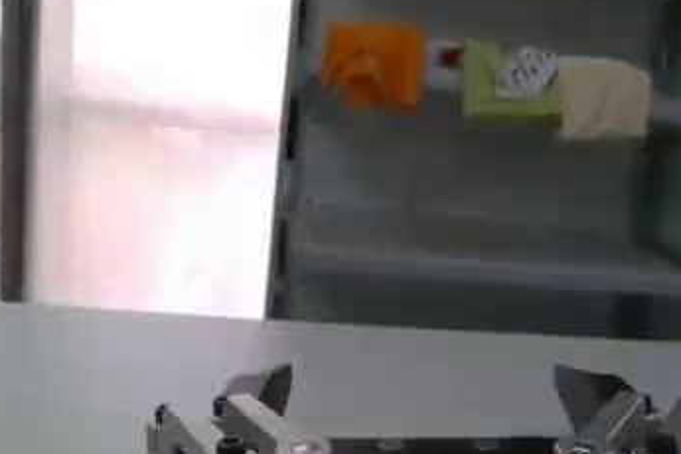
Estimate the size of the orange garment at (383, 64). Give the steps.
Physical size ≈ 17.7 cm
Edges: (324, 62), (423, 66)
Size in the image = √((423 − 324)² + (66 − 62)²) = 99 px
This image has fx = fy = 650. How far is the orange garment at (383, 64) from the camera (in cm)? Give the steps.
Distance = focal length × physical size ÷ size in the image = 650 × 17.7 ÷ 99 = 116.2 cm
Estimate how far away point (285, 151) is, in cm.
152.1
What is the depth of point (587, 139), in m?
1.247
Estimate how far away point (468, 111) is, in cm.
118.9
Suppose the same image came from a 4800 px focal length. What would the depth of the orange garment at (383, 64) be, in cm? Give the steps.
Distance = focal length × physical size ÷ size in the image = 4800 × 17.7 ÷ 99 = 858.2 cm
